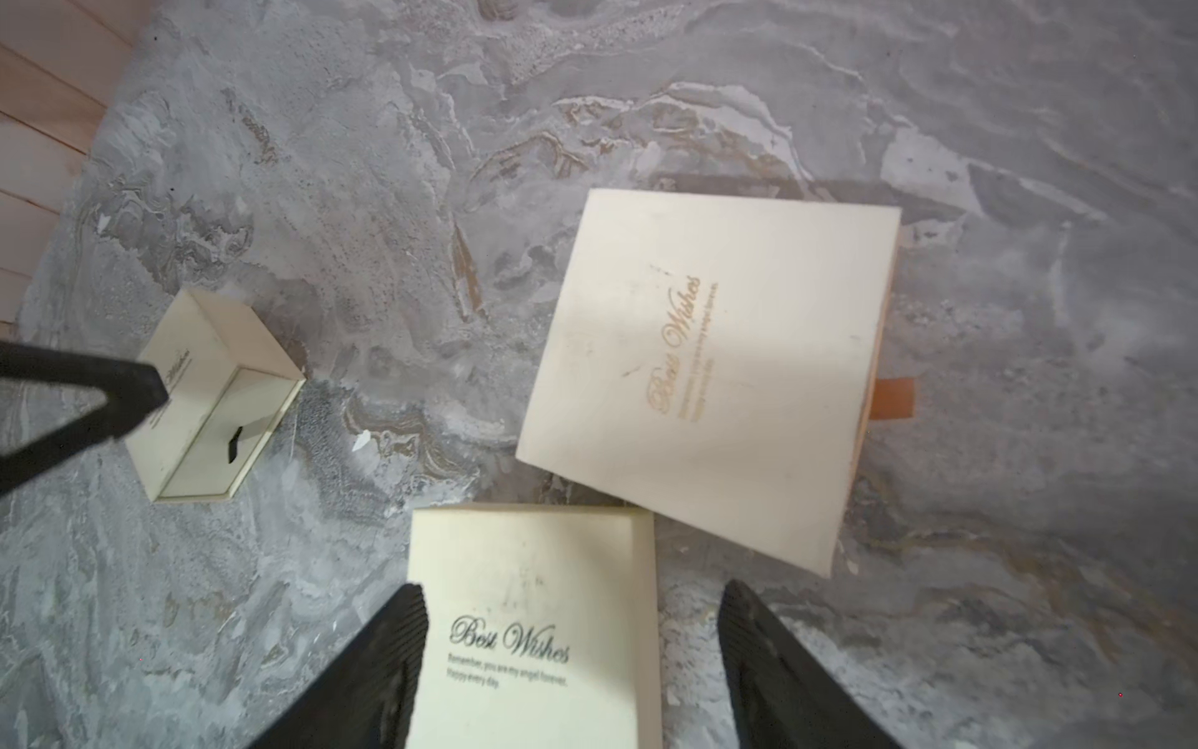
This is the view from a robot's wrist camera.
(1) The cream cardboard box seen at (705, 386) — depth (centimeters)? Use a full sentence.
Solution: The cream cardboard box seen at (705, 386) sits 12.4 centimeters from the camera.
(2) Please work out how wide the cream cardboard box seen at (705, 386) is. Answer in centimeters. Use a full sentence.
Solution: The cream cardboard box seen at (705, 386) is roughly 9.6 centimeters across.
